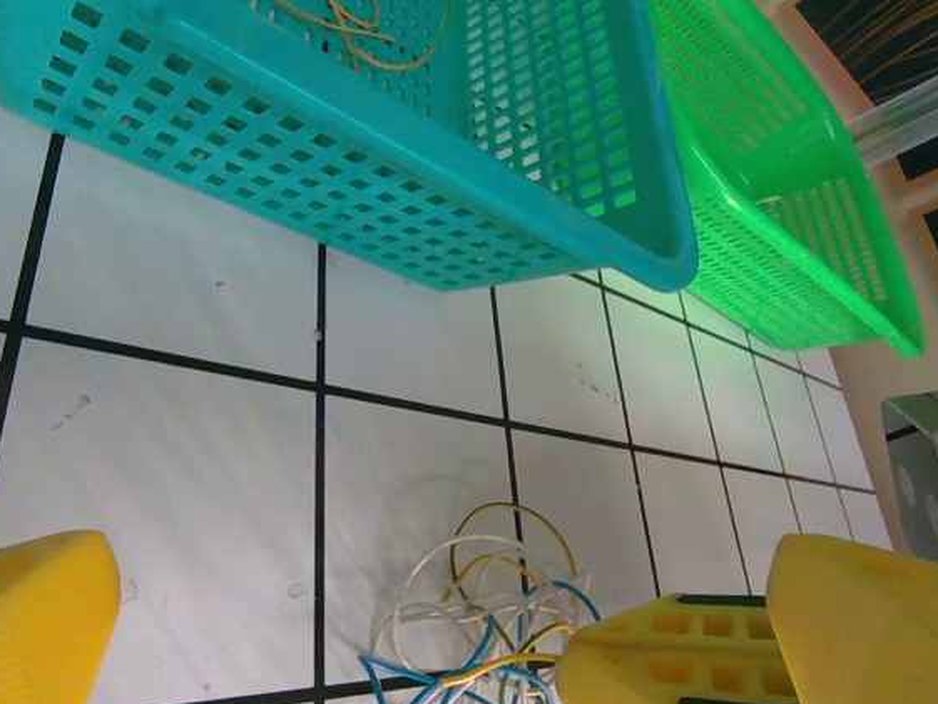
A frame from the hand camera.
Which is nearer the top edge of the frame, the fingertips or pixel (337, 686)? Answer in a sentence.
The fingertips are nearer the top of the frame than pixel (337, 686).

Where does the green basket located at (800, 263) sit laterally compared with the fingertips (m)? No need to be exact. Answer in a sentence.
The TCP must translate sideways to align with the green basket located at (800, 263), by 0.21 m to the right.

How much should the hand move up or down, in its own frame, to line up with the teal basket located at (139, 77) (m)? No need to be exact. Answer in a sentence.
For the arm to point straight at the teal basket located at (139, 77), its up/down shift in the tool frame is 0.05 m up.

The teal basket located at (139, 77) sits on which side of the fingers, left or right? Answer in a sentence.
Relative to the gripper, the teal basket located at (139, 77) is on the left.

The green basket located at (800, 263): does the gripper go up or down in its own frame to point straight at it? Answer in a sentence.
In the gripper's frame, pointing straight at the green basket located at (800, 263) requires the gripper to move down.

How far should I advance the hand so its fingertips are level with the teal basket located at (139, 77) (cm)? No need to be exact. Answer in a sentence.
Measured along the approach axis, the fingertips are short of the teal basket located at (139, 77) by 11 cm.

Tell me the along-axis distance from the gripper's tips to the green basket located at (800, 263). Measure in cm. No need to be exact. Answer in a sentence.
The fingertips would come level with the green basket located at (800, 263) after a forward move of 29 cm.

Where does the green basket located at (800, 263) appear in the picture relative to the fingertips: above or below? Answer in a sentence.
The green basket located at (800, 263) appears above the fingertips in the picture.

